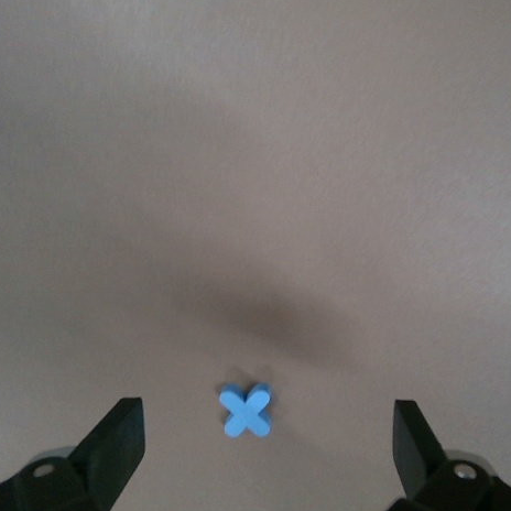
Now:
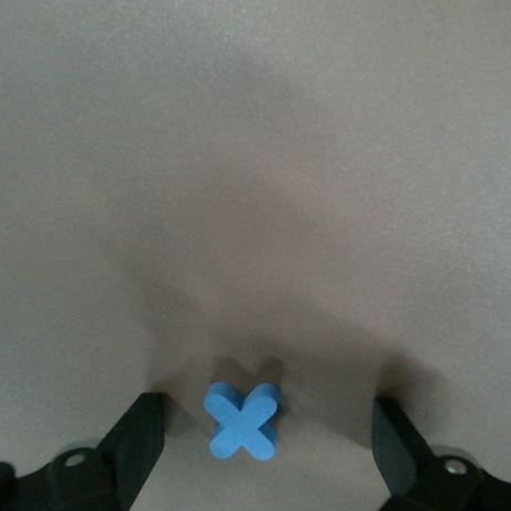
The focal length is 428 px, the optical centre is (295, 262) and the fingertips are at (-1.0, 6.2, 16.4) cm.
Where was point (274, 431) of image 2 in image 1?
[269, 415]
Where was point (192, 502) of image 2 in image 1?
[212, 471]
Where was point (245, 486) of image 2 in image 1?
[251, 456]
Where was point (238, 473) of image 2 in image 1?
[245, 446]
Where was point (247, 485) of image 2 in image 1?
[252, 455]
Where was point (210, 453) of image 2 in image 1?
[225, 433]
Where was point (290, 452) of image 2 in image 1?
[282, 429]
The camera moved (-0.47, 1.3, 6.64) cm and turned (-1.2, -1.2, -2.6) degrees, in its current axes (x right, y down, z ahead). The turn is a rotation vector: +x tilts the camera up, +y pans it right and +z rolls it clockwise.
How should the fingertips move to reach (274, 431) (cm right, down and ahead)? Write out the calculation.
Same point in image 1: (269, 415)
Lens distortion: small
Corrected for the turn = (269, 415) rotated by (1.2, 1.2, 2.6) degrees = (271, 404)
Shift in y = 404 - 431 = -27 px
Pixels from centre = 404 - 262 = 142 px
Depth = (focal length * move down - pixels from centre * move ahead) / shift = (428 * 1.3 - 142 * 6.64) / (-27) = (556.4 - 942.88) / (-27) = -386.48 / (-27) = 14.3 cm
Right of the camera = (x - centre x) * depth / focal length = (274 - 295) * 14.3 / 428 = -0.7 cm
Down from the camera = (y - centre y) * depth / focal length = (431 - 262) * 14.3 / 428 = 5.6 cm
Offset = (right, down, depth) - fingertips = (-0.7, 5.6, 14.3) - (-1.0, 6.2, 16.4) = (0.3, -0.6, -2.1) cm
Between the fingers? yes
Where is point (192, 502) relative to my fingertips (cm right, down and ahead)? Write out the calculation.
Same point in image 1: (212, 471)
Lens distortion: small
Corrected for the turn = (212, 471) rotated by (1.2, 1.2, 2.6) degrees = (213, 455)
Shift in y = 455 - 502 = -47 px
Pixels from centre = 455 - 262 = 193 px
Depth = (focal length * move down - pixels from centre * move ahead) / shift = (428 * 1.3 - 193 * 6.64) / (-47) = (556.4 - 1281.52) / (-47) = -725.12 / (-47) = 15.4 cm
Right of the camera = (x - centre x) * depth / focal length = (192 - 295) * 15.4 / 428 = -3.7 cm
Down from the camera = (y - centre y) * depth / focal length = (502 - 262) * 15.4 / 428 = 8.6 cm
Offset = (right, down, depth) - fingertips = (-3.7, 8.6, 15.4) - (-1.0, 6.2, 16.4) = (-2.7, 2.4, -1.0) cm
Between the fingers? no
